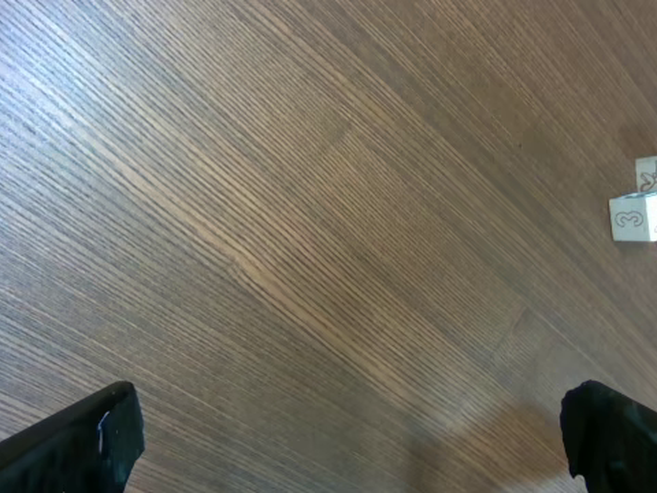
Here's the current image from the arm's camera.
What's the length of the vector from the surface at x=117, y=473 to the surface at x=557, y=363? 0.288 m.
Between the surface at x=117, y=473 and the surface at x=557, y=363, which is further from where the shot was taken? The surface at x=557, y=363.
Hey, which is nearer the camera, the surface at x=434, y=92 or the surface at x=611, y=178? The surface at x=434, y=92.
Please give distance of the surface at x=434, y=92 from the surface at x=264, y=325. 0.163 m.
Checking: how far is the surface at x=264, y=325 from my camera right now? 0.230 m.
